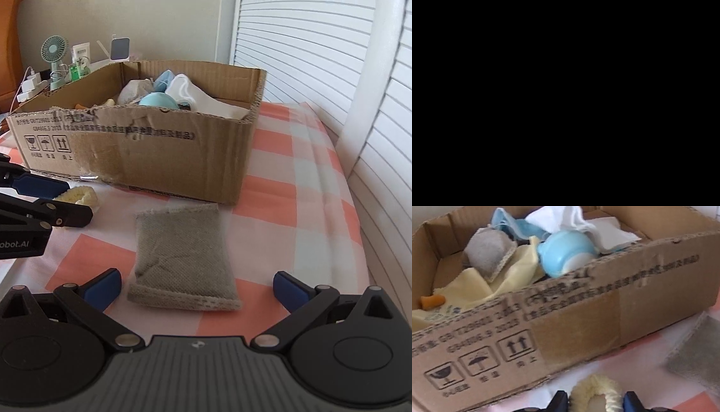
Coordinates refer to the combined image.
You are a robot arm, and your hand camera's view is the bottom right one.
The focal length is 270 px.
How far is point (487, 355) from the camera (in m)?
0.143
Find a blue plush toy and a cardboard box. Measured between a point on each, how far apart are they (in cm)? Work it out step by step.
Blue plush toy: pixel (567, 253), depth ≈ 20.1 cm
Cardboard box: pixel (617, 307), depth ≈ 16.4 cm
Gap across the image ≈ 5.8 cm
Depth gap = 20.1 - 16.4 = 3.7 cm
Distance = √(gap across the image² + depth gap²) = √(5.8² + 3.7²) = 6.9 cm
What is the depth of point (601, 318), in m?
0.165
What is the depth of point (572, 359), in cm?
18.0
